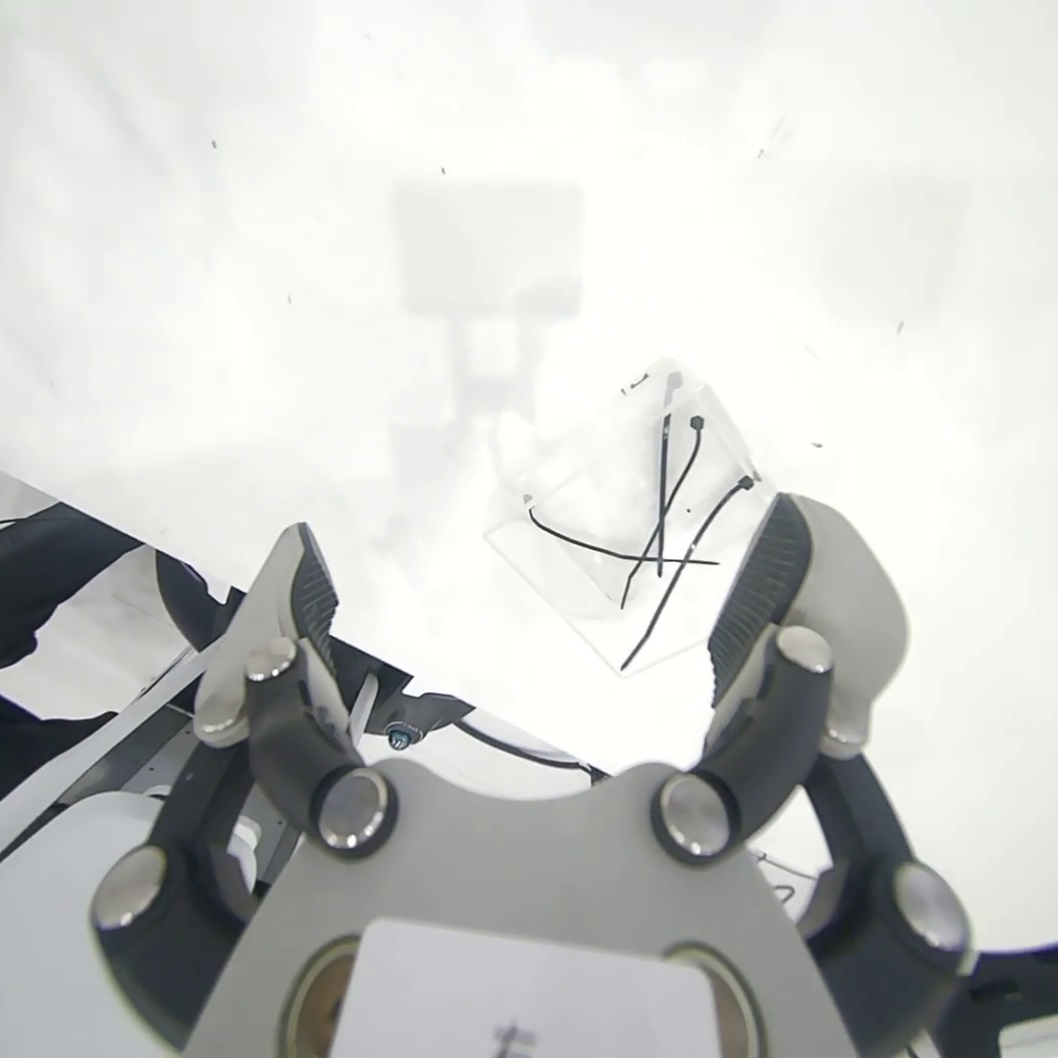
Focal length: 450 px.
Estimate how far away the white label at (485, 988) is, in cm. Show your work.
True size ≈ 3.4 cm
Edges: (349, 988), (710, 988)
Size in the image = 710 − 349 = 361 px
Depth = focal length × true size ÷ size in the image = 450 × 3.4 ÷ 361 = 4.2 cm
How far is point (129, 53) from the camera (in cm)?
14.2
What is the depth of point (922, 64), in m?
0.126
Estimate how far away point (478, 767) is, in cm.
136.5
